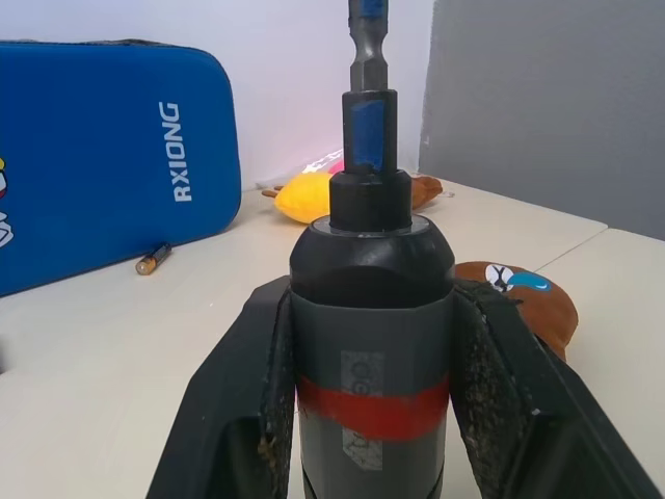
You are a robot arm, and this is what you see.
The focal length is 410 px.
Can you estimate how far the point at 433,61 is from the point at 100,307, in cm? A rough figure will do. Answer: 70 centimetres
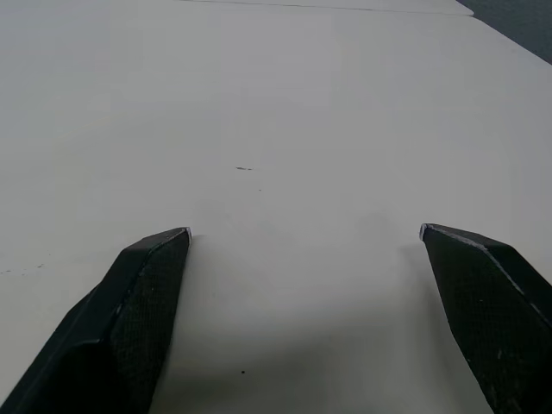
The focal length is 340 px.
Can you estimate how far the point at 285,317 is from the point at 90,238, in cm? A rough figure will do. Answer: 6 centimetres
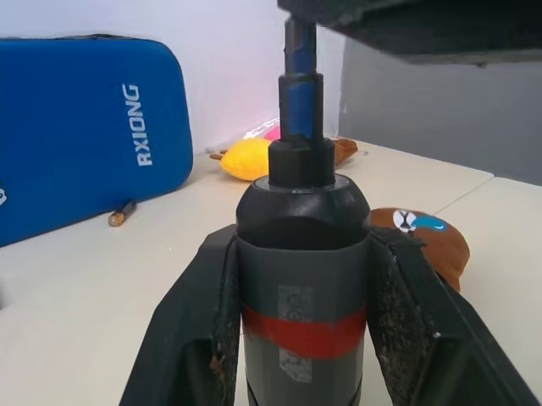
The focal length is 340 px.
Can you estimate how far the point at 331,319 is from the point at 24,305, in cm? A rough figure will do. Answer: 29 centimetres
